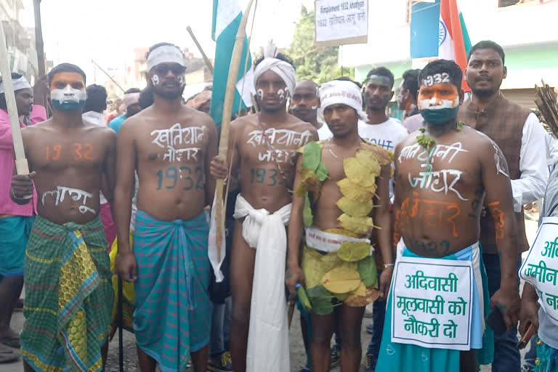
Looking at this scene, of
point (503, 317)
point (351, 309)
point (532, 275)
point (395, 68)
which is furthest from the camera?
point (395, 68)

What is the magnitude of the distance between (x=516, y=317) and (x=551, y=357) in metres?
0.46

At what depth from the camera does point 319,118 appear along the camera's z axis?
5648 millimetres

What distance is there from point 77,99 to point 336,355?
2.75m

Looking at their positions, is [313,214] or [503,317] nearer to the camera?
[503,317]

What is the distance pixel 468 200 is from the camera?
303cm

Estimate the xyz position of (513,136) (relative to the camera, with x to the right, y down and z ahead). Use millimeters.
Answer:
(1493, -312, 3582)

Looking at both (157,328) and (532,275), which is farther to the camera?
(157,328)

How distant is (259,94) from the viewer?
3883mm

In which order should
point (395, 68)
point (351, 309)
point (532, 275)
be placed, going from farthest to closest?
point (395, 68) > point (351, 309) > point (532, 275)

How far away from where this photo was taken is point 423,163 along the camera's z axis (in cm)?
313

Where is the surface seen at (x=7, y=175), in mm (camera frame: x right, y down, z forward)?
(-2287, -89, 4738)

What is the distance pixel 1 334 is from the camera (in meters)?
4.72

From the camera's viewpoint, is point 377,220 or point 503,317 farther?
point 377,220

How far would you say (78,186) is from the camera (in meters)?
3.71

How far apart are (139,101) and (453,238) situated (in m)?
3.57

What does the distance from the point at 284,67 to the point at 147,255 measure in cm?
157

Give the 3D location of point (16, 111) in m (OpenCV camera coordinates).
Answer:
(-1.53, -0.43, 3.27)

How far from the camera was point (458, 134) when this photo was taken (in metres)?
3.13

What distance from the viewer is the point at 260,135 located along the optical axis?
3.84 metres

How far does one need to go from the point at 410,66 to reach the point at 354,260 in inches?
582

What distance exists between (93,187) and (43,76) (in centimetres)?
172

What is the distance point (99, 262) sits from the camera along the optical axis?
3.75m
